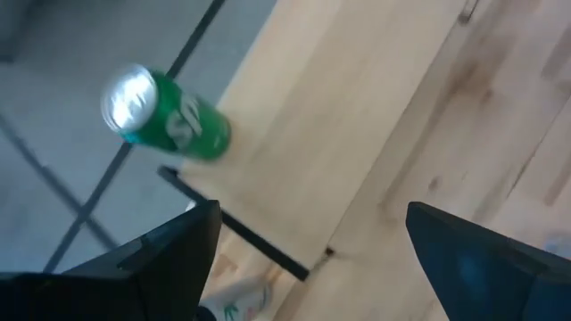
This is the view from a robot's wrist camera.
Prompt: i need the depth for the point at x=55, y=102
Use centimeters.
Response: 190.5

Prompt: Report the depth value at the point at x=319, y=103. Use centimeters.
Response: 31.1

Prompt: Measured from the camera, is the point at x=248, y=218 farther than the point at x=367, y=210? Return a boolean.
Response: false

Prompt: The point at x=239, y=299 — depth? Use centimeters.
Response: 35.4

